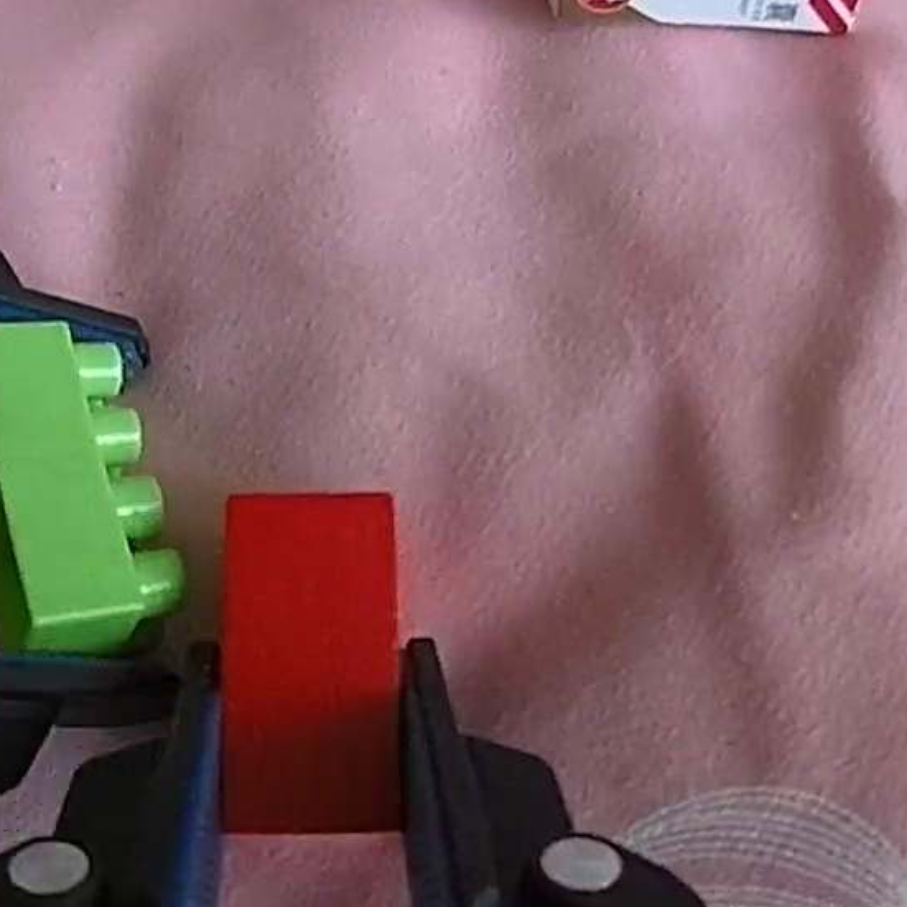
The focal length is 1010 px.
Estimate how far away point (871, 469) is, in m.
0.116
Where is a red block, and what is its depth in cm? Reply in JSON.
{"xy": [315, 600], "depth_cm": 11.2}
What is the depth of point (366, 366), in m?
0.136
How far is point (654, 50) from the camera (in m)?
0.155
